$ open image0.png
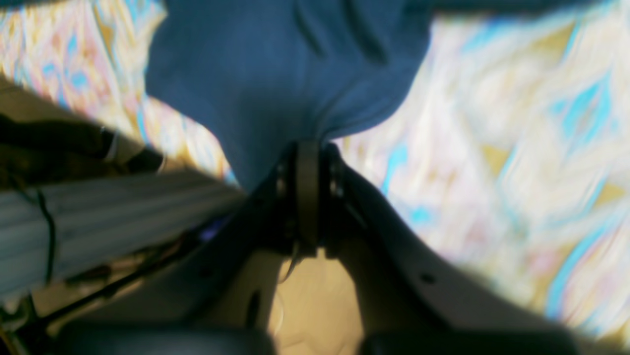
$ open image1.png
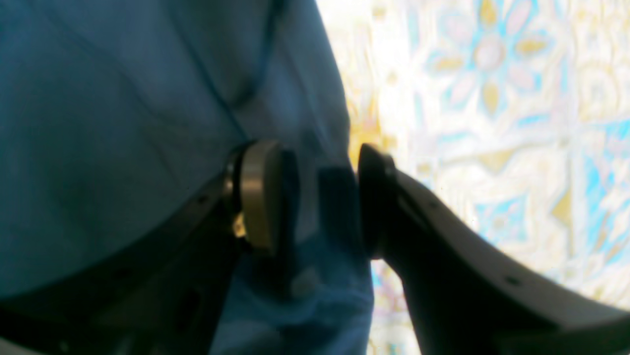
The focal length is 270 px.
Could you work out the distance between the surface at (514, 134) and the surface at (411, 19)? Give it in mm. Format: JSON {"answer_mm": 81}
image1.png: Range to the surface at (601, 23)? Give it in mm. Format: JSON {"answer_mm": 138}
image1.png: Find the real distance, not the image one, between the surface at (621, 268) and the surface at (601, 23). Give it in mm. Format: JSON {"answer_mm": 134}
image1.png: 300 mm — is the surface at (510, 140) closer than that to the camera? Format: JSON {"answer": true}
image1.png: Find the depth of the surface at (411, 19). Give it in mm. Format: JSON {"answer_mm": 136}
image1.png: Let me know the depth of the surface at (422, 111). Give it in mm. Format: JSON {"answer_mm": 140}
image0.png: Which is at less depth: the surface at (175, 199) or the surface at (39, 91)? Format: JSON {"answer": "surface at (39, 91)"}
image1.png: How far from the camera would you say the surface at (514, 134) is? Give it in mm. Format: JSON {"answer_mm": 142}
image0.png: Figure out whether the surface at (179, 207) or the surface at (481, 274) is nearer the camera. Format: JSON {"answer": "surface at (481, 274)"}
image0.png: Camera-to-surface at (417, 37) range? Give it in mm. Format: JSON {"answer_mm": 122}
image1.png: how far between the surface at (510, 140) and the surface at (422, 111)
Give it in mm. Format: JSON {"answer_mm": 50}
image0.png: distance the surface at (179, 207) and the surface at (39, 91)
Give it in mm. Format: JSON {"answer_mm": 155}
